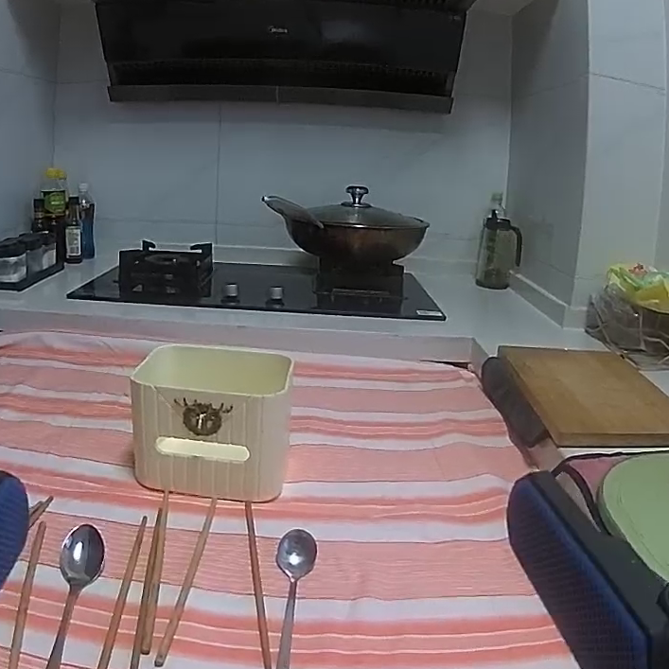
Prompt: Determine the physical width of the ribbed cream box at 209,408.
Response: 0.159 m

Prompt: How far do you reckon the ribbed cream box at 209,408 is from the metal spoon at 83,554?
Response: 0.187 m

